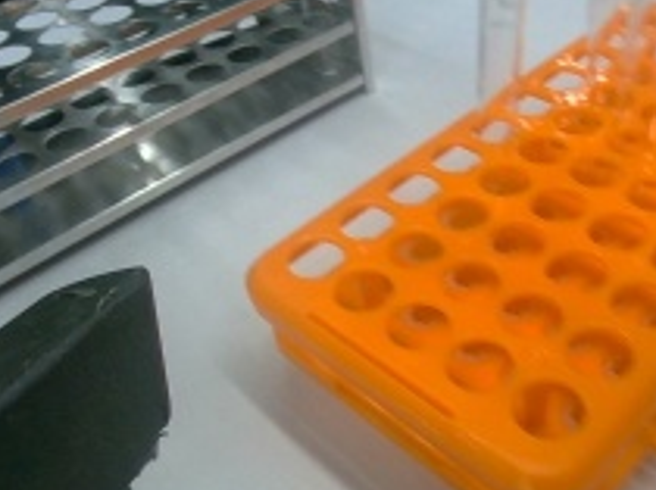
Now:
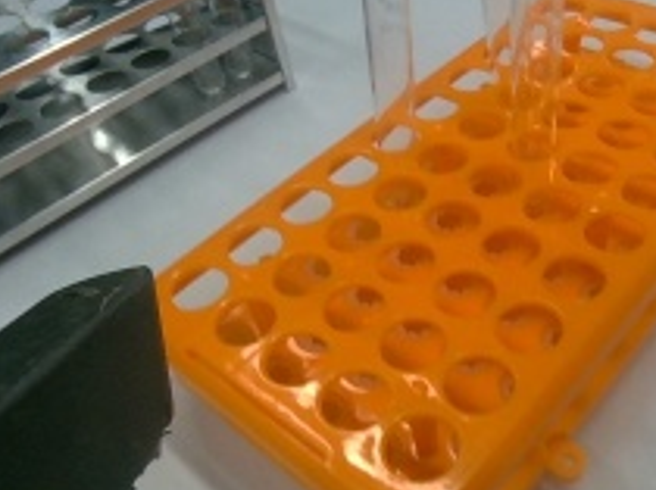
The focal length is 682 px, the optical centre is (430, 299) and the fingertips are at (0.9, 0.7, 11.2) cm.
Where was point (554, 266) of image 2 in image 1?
out of view
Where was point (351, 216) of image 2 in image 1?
[458, 200]
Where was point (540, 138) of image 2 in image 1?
[639, 135]
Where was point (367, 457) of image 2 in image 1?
[494, 416]
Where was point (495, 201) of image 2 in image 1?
[598, 190]
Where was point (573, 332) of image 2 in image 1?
out of view
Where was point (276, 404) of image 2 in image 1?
[399, 366]
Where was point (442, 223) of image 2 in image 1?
[548, 208]
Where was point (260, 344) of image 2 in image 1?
[380, 312]
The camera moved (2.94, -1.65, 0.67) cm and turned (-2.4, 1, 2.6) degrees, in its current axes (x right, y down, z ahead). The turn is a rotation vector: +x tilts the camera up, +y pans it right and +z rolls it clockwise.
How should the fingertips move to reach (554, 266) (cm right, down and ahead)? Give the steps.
Match in image 1: out of view, so can't triangulate
Depth by eye ≈ 20.0 cm
Right of the camera = (x - centre x) · depth / focal length = (554 - 430) · 20.0 / 682 = 3.6 cm
Down from the camera = (y - centre y) · depth / focal length = (266 - 299) · 20.0 / 682 = -1.0 cm
From the fingertips = (right, down, depth) - fingertips = (3.6, -1.0, 20.0) - (0.9, 0.7, 11.2) = (2.7, -1.7, 8.8) cm
Is that point where the fingertips would close? no
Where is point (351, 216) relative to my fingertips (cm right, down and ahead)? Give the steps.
Match in image 1: (458, 200)
Lens distortion: small
Without the rotation = (458, 200) rotated by (2.4, -1, -2.6) degrees = (441, 170)
Parallax in x = 441 - 351 = 90 px
Pixels from centre = 441 - 430 = 11 px
Depth = (focal length · move right - pixels from centre · move ahead) / parallax = (682 · 2.94 - 11 · 0.67) / 90 = (2005.08 - 7.37) / 90 = 1997.71 / 90 = 22.2 cm
Right of the camera = (x - centre x) · depth / focal length = (351 - 430) · 22.2 / 682 = -2.6 cm
Down from the camera = (y - centre y) · depth / focal length = (216 - 299) · 22.2 / 682 = -2.7 cm
From the fingertips = (right, down, depth) - fingertips = (-2.6, -2.7, 22.2) - (0.9, 0.7, 11.2) = (-3.5, -3.4, 11.0) cm
Is that point where the fingertips would close? no
